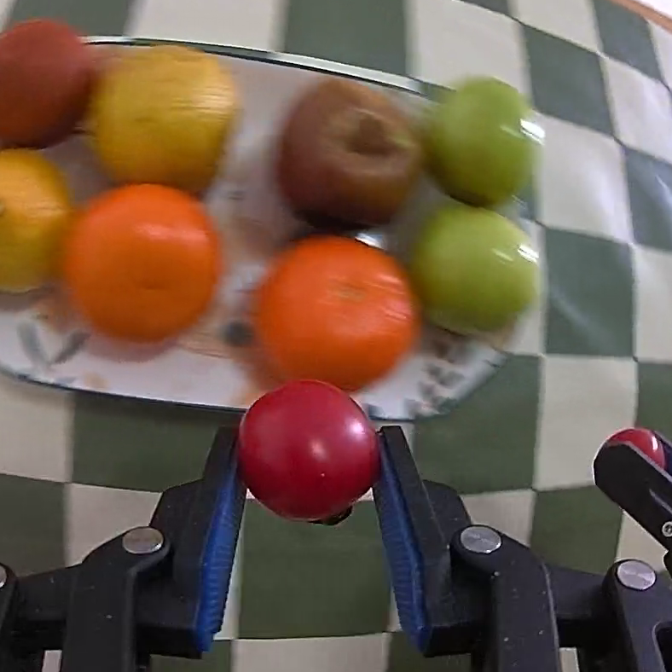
**If this photo were rotated a quarter turn anticlockwise, which part would the small fruit @ (3, 215) end up in, bottom or top?**
bottom

**With x counting up from the image's left edge, would assigning the brown apple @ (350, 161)'s x to the small fruit @ (3, 215) by mistake give an x that is too small or too large?**
too large

